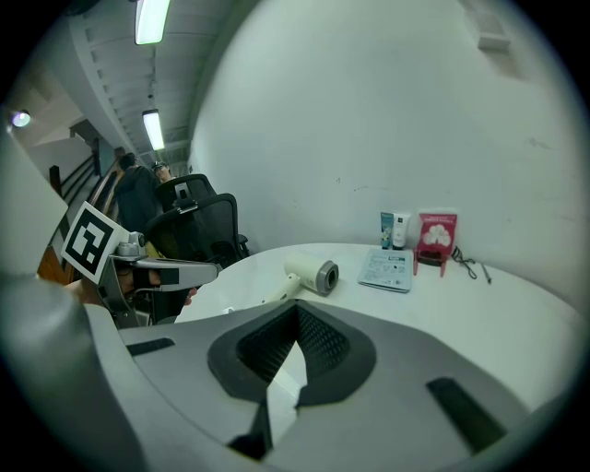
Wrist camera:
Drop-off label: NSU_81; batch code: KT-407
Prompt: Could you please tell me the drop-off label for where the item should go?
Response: The drop-off label is NSU_81.

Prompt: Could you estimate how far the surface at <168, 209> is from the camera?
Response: Seen from the camera, the surface at <168, 209> lies at a depth of 542 millimetres.

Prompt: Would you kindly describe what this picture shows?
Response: A fisheye view from a gripper shows a white table against a pale wall with a hair dryer, a light blue packet, a tube and a red item on it, while office chairs and people are visible in the background.

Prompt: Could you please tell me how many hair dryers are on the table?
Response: One hair dryer

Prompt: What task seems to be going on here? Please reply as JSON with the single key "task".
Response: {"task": "using a gripper to handle items on a white table, such as the hair dryer"}

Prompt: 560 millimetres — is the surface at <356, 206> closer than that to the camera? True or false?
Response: true

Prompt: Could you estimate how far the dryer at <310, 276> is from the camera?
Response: Along the camera's viewing axis, the dryer at <310, 276> is 274 millimetres out.

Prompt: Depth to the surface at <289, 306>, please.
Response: Seen from the camera, the surface at <289, 306> lies at a depth of 93 millimetres.

